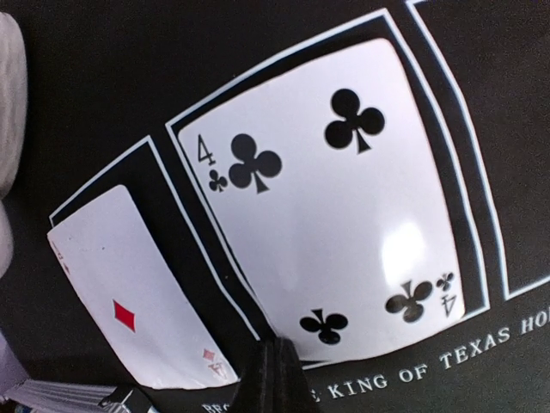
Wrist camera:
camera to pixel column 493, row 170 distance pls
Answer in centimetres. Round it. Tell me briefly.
That's 6 centimeters.

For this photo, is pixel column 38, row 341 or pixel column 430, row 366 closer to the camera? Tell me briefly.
Should be pixel column 430, row 366.

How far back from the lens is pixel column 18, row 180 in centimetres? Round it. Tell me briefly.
Depth: 10 centimeters.

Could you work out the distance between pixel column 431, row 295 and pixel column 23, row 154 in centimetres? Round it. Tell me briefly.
Straight line: 17 centimeters.

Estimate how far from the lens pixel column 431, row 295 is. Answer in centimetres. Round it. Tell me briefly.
The depth is 8 centimeters.

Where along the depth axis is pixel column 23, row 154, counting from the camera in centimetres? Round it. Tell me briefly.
That's 10 centimeters.

